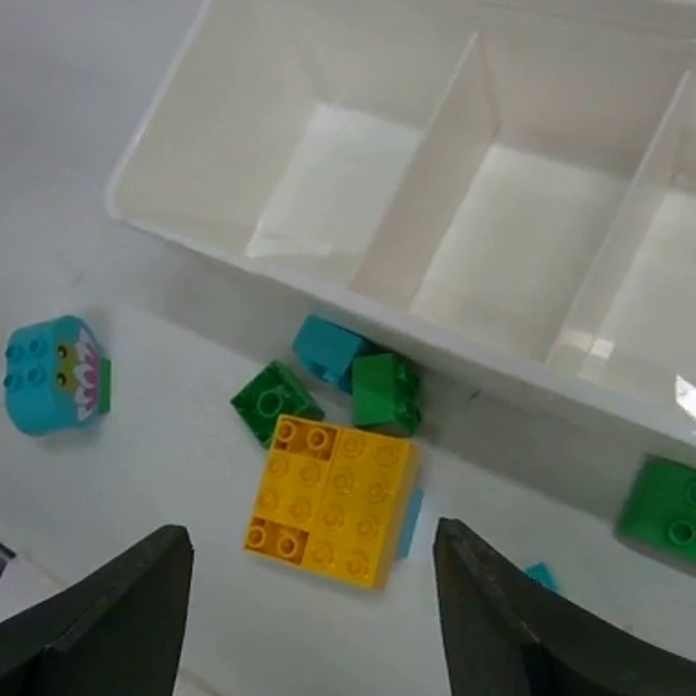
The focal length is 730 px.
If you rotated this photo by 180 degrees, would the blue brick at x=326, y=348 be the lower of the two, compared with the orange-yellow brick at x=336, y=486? yes
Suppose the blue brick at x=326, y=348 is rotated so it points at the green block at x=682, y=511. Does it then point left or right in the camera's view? right
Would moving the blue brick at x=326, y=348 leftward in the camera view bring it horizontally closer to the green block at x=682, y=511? no
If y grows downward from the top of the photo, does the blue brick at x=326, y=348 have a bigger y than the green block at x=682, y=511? no
